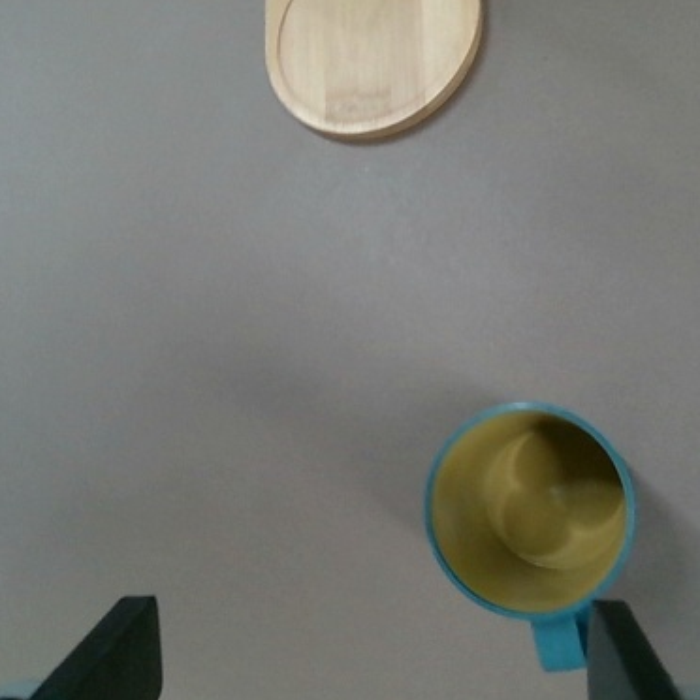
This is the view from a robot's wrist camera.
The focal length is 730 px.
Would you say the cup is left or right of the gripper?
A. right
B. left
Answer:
A.
